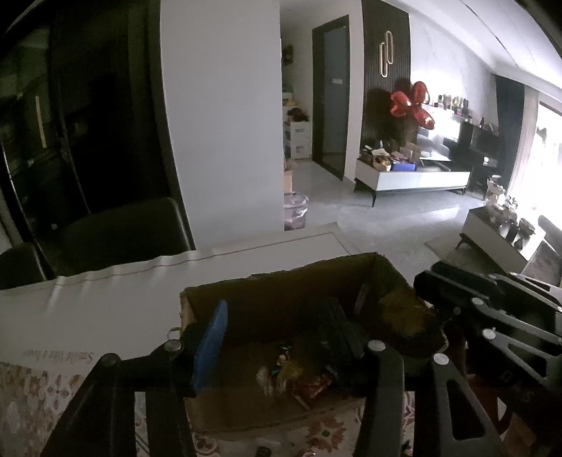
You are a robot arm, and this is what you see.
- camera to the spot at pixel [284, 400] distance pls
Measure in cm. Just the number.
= 23.4
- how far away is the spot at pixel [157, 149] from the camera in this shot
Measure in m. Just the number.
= 1.056
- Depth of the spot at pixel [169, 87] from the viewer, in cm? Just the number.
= 85.4
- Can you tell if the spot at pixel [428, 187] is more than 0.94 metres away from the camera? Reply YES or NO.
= YES.
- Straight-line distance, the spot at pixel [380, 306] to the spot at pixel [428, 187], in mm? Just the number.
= 2675
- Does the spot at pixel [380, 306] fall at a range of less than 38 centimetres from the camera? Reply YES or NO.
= YES.
